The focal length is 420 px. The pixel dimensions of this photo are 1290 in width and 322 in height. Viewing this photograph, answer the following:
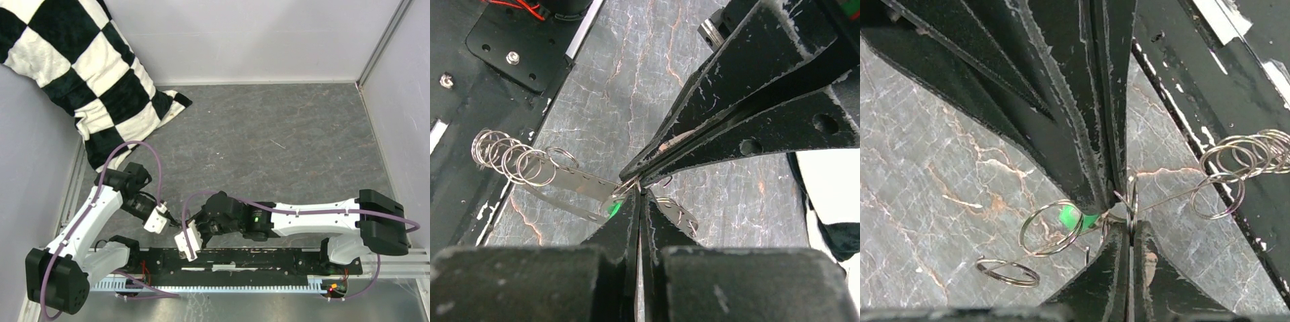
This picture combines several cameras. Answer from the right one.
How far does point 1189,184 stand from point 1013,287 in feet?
0.452

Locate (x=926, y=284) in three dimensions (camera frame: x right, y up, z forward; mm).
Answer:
(-105, -89, 317)

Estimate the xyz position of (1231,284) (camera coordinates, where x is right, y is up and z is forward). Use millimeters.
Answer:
(93, -74, 238)

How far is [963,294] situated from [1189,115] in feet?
0.650

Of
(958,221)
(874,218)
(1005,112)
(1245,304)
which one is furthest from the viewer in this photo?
(874,218)

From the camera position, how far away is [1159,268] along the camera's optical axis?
10.0 cm

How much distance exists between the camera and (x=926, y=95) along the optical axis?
34.8cm

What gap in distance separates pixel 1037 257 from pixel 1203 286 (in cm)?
11.1

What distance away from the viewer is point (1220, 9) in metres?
0.269

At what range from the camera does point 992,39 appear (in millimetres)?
101

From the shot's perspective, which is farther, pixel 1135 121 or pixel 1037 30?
pixel 1135 121

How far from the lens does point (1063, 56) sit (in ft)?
0.276

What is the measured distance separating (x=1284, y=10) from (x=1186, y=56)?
6.7 cm

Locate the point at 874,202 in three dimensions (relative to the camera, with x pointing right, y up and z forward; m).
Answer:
(-0.152, -0.033, 0.348)

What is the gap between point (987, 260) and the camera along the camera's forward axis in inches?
11.88

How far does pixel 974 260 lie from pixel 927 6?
236mm

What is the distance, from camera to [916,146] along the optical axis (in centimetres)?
34.2

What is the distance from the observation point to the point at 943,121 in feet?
1.106

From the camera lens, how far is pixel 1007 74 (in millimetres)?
102

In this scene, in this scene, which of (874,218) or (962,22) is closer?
(962,22)

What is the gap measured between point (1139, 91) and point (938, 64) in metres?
0.184

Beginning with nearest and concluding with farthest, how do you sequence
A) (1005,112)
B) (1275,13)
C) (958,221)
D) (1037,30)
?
(1037,30) → (1005,112) → (1275,13) → (958,221)

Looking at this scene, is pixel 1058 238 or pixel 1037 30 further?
pixel 1058 238
